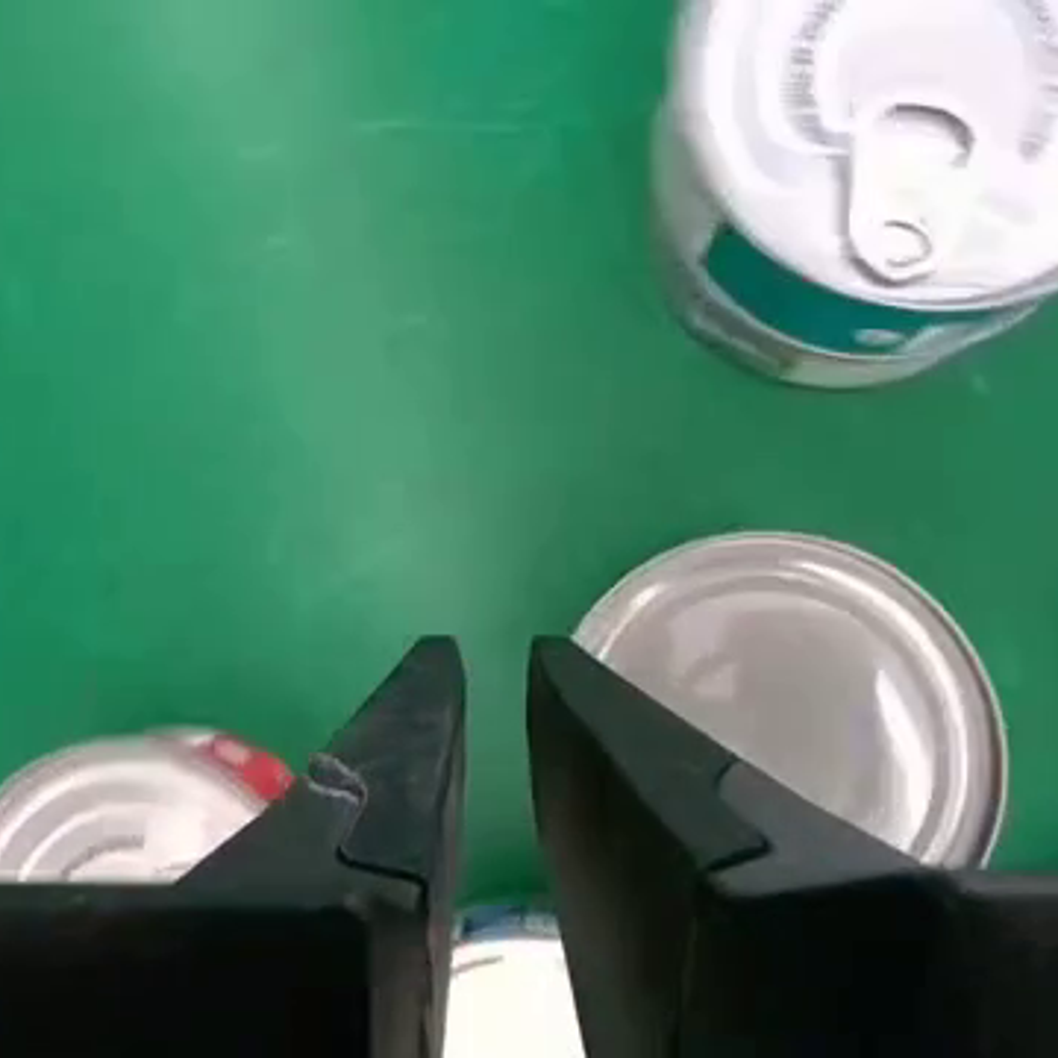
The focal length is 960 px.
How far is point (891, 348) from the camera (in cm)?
17.7
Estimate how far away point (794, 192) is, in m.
0.16
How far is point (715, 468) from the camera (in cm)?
22.0
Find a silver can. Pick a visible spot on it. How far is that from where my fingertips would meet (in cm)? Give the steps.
Where the fingertips would meet: pixel (513, 686), depth ≈ 10.9 cm
Silver can: pixel (768, 630), depth ≈ 21.6 cm
Ahead = object depth - fingertip depth = 21.6 - 10.9 = 10.7 cm
Right of the fingertips ≈ 6.8 cm
Down from the fingertips ≈ 0.6 cm
Distance = √(ahead² + right² + down²) = √(10.7² + 6.8² + 0.6²) = 12.7 cm
